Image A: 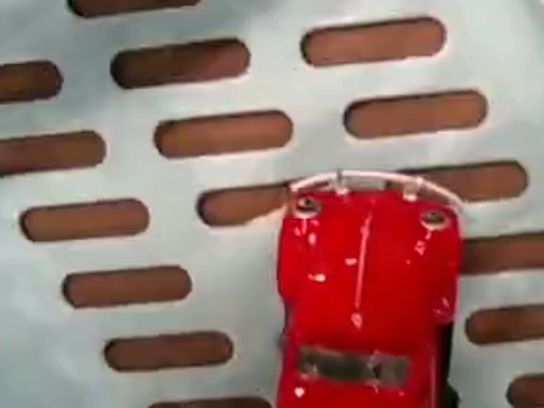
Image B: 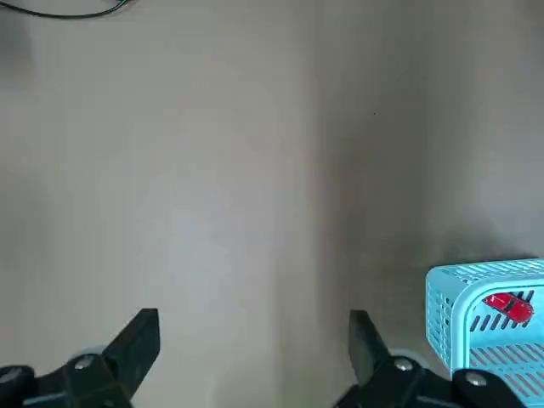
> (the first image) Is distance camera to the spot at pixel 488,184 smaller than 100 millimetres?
No
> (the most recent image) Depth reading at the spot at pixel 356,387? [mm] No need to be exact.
Approx. 86 millimetres
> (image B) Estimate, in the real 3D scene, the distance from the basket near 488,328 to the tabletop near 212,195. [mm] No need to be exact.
Approx. 627 millimetres
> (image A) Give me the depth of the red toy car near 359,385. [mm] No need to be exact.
Approx. 165 millimetres
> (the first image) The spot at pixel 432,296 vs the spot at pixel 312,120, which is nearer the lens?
The spot at pixel 432,296
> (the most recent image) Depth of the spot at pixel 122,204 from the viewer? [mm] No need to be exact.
Approx. 628 millimetres
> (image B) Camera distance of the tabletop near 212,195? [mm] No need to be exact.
Approx. 628 millimetres
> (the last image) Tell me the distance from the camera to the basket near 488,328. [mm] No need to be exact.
Approx. 677 millimetres
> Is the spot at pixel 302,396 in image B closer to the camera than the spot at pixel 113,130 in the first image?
No
